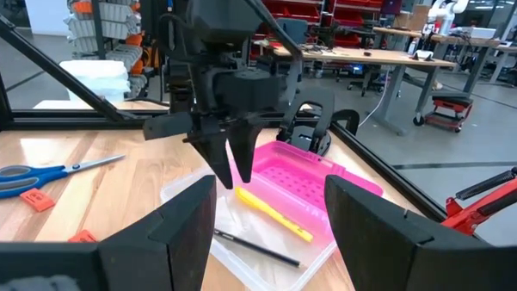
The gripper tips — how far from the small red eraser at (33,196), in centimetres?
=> 40.9 centimetres
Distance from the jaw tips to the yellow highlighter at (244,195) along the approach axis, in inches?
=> 10.0 inches
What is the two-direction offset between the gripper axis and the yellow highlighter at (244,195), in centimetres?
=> left: 0.9 centimetres, then down: 16.6 centimetres
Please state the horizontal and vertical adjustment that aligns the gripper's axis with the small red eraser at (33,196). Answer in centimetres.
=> left: 30.0 centimetres, then down: 15.5 centimetres
